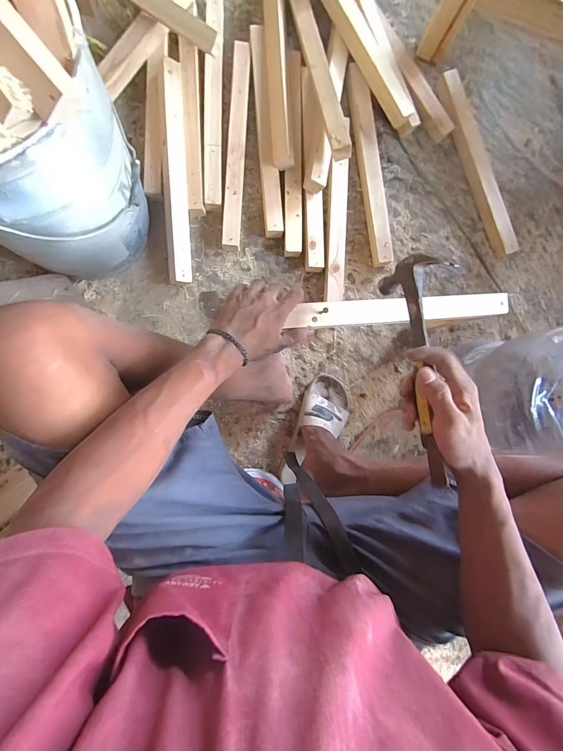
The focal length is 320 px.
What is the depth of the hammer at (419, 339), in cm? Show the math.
Edge pixels: (437, 257), (432, 484)
Actual span across the line of sight ≈ 26.0 cm
Apparent span = sqrt((437 - 432)^2 + (484 - 257)^2) = 227 px
Depth = focal length * actual span / apparent span = 320 * 26.0 / 227 = 36.7 cm
